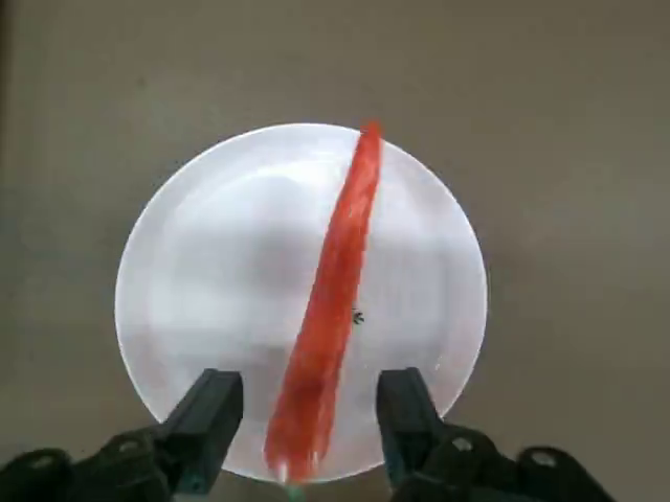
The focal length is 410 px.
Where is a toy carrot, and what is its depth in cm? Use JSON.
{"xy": [336, 304], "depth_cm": 20.4}
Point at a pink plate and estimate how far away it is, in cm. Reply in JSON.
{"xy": [208, 273], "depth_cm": 20.4}
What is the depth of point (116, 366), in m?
0.211
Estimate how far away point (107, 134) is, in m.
0.197
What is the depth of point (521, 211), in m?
0.225
